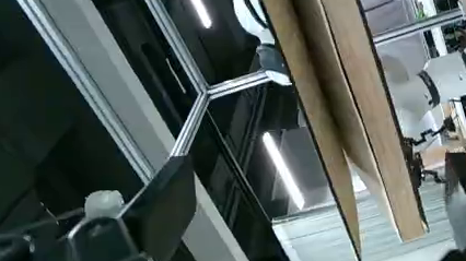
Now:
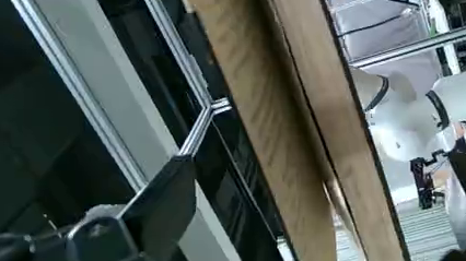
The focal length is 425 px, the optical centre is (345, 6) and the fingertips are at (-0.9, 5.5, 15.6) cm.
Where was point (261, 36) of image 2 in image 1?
[301, 35]
